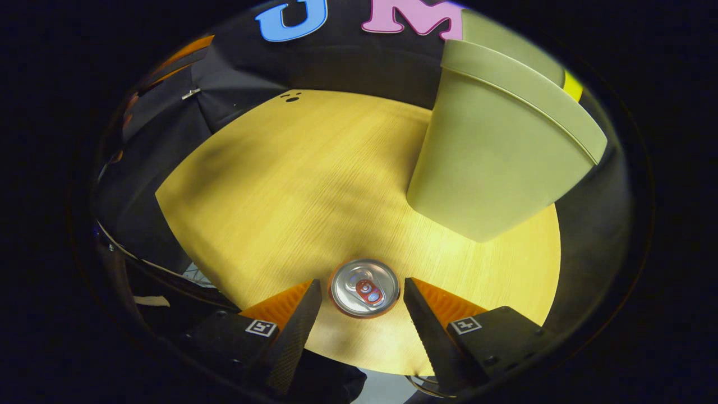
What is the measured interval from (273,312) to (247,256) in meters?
0.183

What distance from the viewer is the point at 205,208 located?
275 millimetres

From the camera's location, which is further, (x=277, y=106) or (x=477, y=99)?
(x=277, y=106)

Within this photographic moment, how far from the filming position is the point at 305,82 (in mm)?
580

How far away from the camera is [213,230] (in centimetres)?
24.9

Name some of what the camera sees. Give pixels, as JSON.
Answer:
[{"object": "can", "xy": [364, 288]}]

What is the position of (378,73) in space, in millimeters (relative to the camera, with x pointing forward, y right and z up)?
(433, 66, 494)

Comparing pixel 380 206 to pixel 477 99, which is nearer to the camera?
pixel 477 99

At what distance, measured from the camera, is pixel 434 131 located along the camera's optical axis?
0.162m

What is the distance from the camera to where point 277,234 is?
25.2 centimetres

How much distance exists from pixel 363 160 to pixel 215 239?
12.87 inches

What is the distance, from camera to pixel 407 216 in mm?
274

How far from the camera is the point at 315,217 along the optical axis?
27.1cm

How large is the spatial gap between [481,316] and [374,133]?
0.432 meters

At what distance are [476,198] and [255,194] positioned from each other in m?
0.351

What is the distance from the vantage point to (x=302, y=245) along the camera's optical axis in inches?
9.60

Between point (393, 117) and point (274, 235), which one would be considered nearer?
point (274, 235)

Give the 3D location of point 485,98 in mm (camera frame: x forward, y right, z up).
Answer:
(93, 104, 101)
